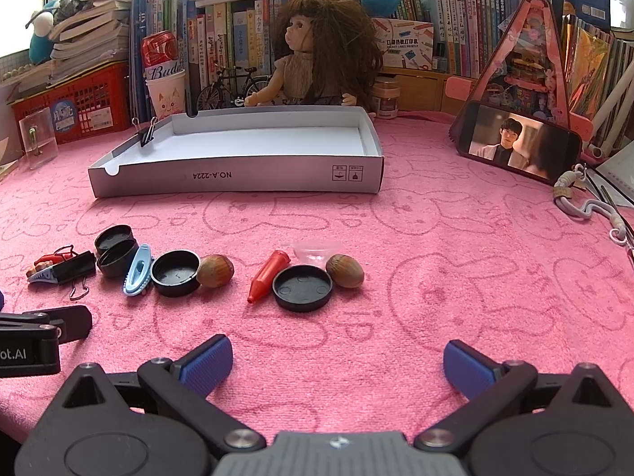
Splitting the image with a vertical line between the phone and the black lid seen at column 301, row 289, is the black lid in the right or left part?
left
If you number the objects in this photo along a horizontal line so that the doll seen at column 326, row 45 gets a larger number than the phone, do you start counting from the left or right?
right
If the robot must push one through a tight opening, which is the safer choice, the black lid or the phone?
the black lid
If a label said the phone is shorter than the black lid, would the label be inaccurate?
yes
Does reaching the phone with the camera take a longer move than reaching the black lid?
yes
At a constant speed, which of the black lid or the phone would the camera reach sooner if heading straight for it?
the black lid
